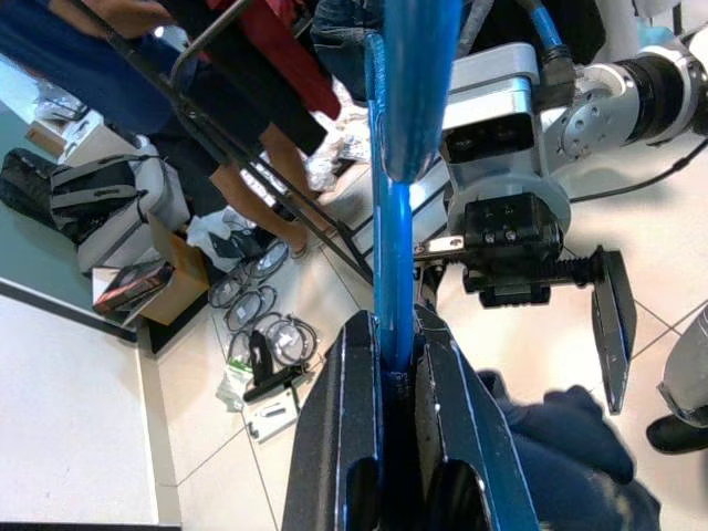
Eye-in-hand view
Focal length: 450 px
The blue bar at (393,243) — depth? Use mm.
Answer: 75mm.
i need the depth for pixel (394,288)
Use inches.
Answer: 3.1in.
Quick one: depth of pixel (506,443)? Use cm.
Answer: 6.5cm.
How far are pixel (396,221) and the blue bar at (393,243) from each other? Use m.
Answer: 0.004m.
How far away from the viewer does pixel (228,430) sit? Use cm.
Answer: 120.9cm.
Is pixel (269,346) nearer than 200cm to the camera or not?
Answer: Yes.
